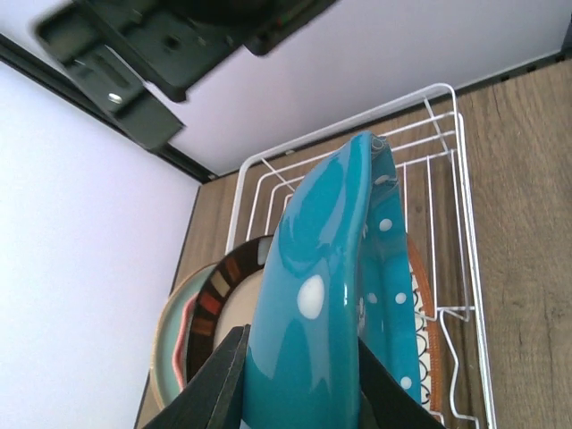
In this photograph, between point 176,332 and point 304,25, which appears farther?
point 176,332

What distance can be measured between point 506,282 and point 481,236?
0.06 meters

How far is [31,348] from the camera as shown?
0.55m

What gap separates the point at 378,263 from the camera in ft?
0.60

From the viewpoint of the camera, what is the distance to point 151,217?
0.76m

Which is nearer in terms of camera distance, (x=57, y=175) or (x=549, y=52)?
(x=549, y=52)

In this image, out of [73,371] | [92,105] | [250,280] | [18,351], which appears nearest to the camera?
[250,280]

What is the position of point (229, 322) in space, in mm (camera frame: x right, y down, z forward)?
(-55, 95, 317)

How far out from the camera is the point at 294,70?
1.822 feet

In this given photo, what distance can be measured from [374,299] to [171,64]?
5.61 inches

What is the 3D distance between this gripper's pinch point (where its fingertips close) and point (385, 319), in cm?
10.8

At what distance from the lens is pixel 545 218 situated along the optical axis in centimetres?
35.3

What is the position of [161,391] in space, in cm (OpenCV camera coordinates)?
(-12.1, 16.4, 32.6)

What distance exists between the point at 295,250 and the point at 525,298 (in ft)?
1.13

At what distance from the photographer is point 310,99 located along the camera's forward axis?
0.61 metres

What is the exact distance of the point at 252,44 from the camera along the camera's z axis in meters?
0.16

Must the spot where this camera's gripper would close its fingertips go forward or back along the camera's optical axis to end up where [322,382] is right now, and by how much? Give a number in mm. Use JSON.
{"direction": "back", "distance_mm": 26}

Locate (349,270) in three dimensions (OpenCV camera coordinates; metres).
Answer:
(0.013, 0.012, 0.077)

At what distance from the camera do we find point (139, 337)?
2.256 ft

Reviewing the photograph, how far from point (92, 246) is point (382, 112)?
0.57 meters

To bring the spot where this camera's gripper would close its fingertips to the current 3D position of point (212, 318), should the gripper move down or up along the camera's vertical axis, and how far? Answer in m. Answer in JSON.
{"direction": "down", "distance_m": 0.052}

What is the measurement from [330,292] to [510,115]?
45.2 cm

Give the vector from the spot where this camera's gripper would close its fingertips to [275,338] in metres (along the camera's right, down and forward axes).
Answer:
(-0.004, -0.008, -0.018)

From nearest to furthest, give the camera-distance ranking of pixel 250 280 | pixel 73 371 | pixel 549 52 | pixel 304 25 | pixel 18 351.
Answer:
1. pixel 304 25
2. pixel 250 280
3. pixel 549 52
4. pixel 18 351
5. pixel 73 371

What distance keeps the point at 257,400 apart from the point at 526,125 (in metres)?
0.46

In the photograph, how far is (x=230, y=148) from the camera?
2.545 ft

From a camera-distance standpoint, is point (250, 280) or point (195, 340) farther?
point (250, 280)
